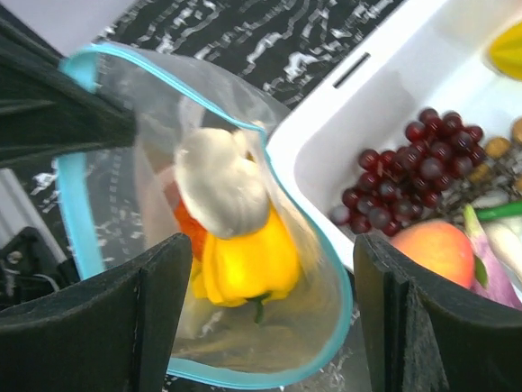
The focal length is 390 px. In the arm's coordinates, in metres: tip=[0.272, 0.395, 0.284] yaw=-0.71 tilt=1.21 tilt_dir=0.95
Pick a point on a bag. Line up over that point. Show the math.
Bag: at (129, 187)
Spot straight below the gripper: (341, 293)
Offset right in the image ≈ -0.085 m
Offset up in the image ≈ 0.038 m
Image right, in the arm's axes = (cos(yaw), sin(yaw)) = (cos(-0.71), sin(-0.71)) = (0.758, -0.652)
Image up, in the arm's axes = (-sin(yaw), cos(yaw)) = (0.652, 0.758)
Move = offset right × image right + offset up × image up = -0.085 × (0.758, -0.652) + 0.038 × (0.652, 0.758) = (-0.040, 0.084) m
Target = tip + move = (0.272, 0.395) + (-0.040, 0.084) = (0.232, 0.479) m
Length of the move = √((-0.040)² + 0.084²) = 0.093 m
Lined up already (within 0.02 m)? 0.093 ≥ 0.02, so no
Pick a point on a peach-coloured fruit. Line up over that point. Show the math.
Peach-coloured fruit: at (431, 241)
Spot straight below the gripper: (341, 293)
Offset right in the image ≈ 0.082 m
Offset up in the image ≈ 0.034 m
Image right, in the arm's axes = (cos(yaw), sin(yaw)) = (cos(-0.71), sin(-0.71)) = (0.758, -0.652)
Image up, in the arm's axes = (-sin(yaw), cos(yaw)) = (0.652, 0.758)
Move = offset right × image right + offset up × image up = 0.082 × (0.758, -0.652) + 0.034 × (0.652, 0.758) = (0.084, -0.028) m
Target = tip + move = (0.272, 0.395) + (0.084, -0.028) = (0.356, 0.367) m
Length of the move = √(0.084² + (-0.028)²) = 0.089 m
Lined up already (within 0.02 m)? 0.089 ≥ 0.02, so no
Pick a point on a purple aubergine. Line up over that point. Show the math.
Purple aubergine: at (498, 284)
Spot straight below the gripper: (341, 293)
Offset right in the image ≈ 0.133 m
Offset up in the image ≈ -0.001 m
Image right, in the arm's axes = (cos(yaw), sin(yaw)) = (cos(-0.71), sin(-0.71)) = (0.758, -0.652)
Image up, in the arm's axes = (-sin(yaw), cos(yaw)) = (0.652, 0.758)
Move = offset right × image right + offset up × image up = 0.133 × (0.758, -0.652) + (-0.001) × (0.652, 0.758) = (0.100, -0.087) m
Target = tip + move = (0.272, 0.395) + (0.100, -0.087) = (0.372, 0.308) m
Length of the move = √(0.100² + (-0.087)²) = 0.133 m
Lined up already (within 0.02 m)? 0.133 ≥ 0.02, so no
